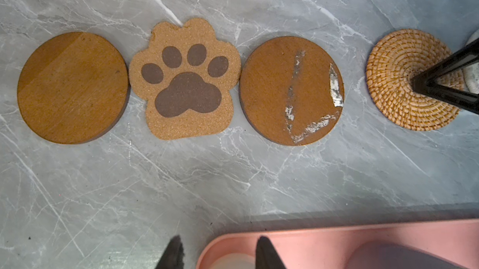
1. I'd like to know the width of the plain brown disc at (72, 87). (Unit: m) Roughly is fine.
0.11 m.
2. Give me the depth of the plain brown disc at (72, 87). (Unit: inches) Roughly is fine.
10 in.
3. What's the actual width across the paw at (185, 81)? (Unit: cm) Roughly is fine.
11 cm.
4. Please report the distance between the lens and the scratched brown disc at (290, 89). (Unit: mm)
271 mm.
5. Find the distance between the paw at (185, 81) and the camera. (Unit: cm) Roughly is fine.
27 cm.
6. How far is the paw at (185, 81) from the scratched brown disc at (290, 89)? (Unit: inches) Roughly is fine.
4 in.
